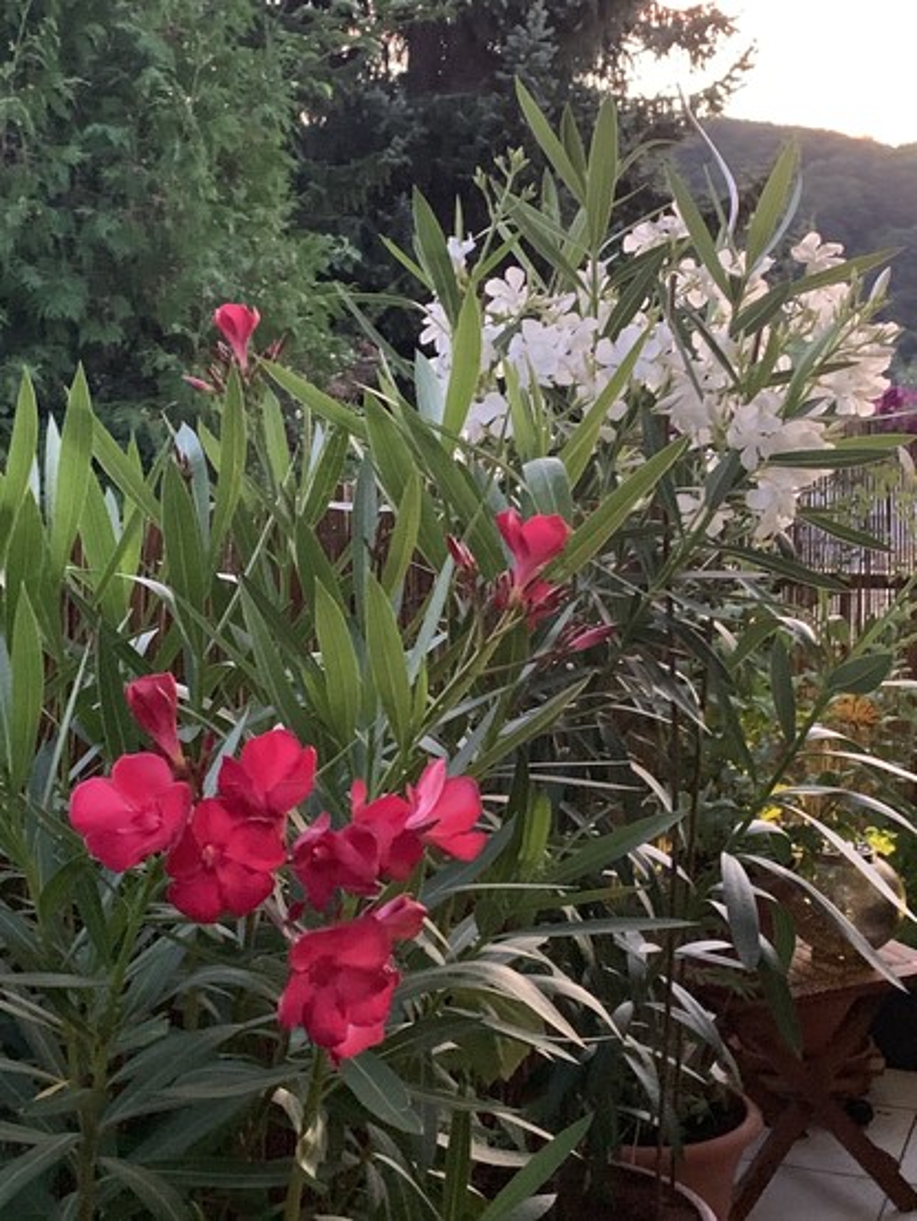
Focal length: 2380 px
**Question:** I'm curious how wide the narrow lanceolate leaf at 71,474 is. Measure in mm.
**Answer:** 16 millimeters

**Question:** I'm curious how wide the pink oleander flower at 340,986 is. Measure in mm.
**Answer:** 53 millimeters

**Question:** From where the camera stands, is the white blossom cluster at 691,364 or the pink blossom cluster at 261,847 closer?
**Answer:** the pink blossom cluster

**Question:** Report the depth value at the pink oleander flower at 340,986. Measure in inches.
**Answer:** 35.0 inches

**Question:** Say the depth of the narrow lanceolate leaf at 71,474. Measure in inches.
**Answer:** 48.6 inches

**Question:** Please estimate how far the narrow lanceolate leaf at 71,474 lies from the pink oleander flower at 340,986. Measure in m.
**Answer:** 0.432 meters

